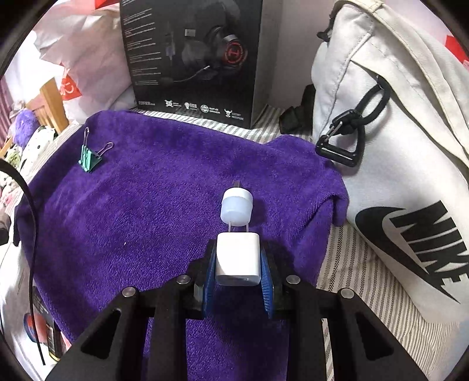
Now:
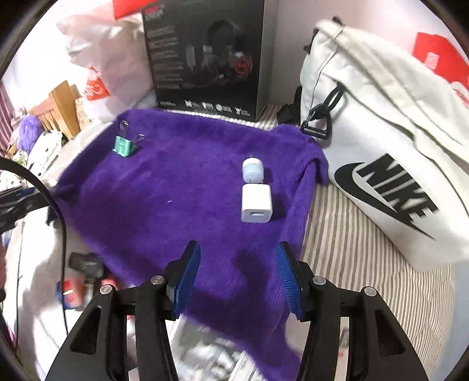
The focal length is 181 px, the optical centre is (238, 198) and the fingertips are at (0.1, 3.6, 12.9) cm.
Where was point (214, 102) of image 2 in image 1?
[199, 102]
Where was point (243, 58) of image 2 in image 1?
[235, 42]
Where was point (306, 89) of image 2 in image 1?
[325, 86]
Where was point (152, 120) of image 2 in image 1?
[122, 124]
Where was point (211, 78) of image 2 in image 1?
[194, 70]
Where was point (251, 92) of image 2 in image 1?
[246, 89]
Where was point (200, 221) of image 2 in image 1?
[160, 277]
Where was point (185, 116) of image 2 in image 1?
[157, 120]
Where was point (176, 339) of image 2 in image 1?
out of view
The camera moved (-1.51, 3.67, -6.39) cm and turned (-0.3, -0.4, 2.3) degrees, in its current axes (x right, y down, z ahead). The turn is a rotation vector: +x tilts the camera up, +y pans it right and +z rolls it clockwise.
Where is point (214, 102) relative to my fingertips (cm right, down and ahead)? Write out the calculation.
Match in image 1: (199, 102)
Lens distortion: too large to triangulate
Depth: about 27.3 cm
Right of the camera: about -4.0 cm
Down from the camera: about -16.4 cm
From the fingertips = (right, down, depth) - fingertips = (-4.0, -16.4, 27.3) - (0.1, 3.6, 12.9) = (-4.1, -20.0, 14.4) cm
Would the fingertips close on that exact spot? no
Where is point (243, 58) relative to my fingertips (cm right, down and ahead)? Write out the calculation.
Match in image 1: (235, 42)
Lens distortion: large, but it mostly cancels out here
Without the rotation = (235, 42) rotated by (0.3, 0.4, -2.3) degrees = (230, 41)
Disparity in y = 41 - 58 = -17 px
Pixels from centre = 41 - 198 = -157 px
Depth = (focal length * move down - pixels from centre * move ahead) / disparity = (181 * 3.67 - (-157) * (-6.39)) / (-17) = (664.27 - 1003.23) / (-17) = -338.96 / (-17) = 19.9 cm
Right of the camera: about 0.7 cm
Down from the camera: about -19.8 cm
From the fingertips = (right, down, depth) - fingertips = (0.7, -19.8, 19.9) - (0.1, 3.6, 12.9) = (0.6, -23.4, 7.0) cm
Would the fingertips close on that exact spot? no
